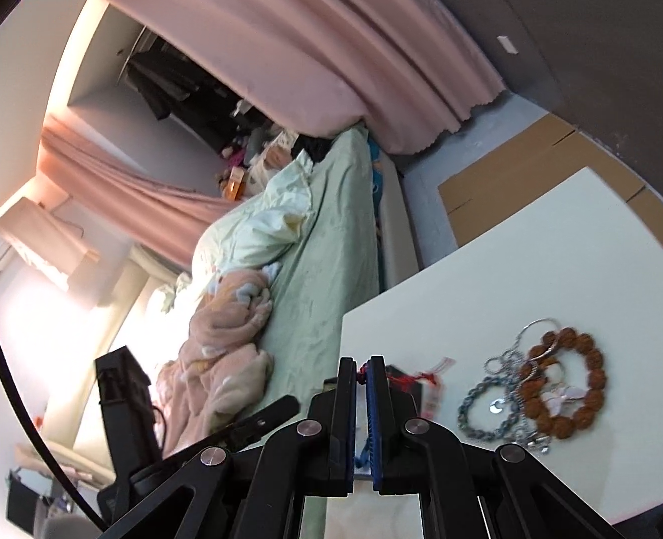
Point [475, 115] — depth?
About 1.479 m.
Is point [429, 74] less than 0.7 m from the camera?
no
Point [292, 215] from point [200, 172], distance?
Looks like 1.797 m.
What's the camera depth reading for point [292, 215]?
It's about 0.902 m away.
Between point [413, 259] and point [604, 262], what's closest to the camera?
point [604, 262]
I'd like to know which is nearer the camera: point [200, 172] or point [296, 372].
That's point [296, 372].
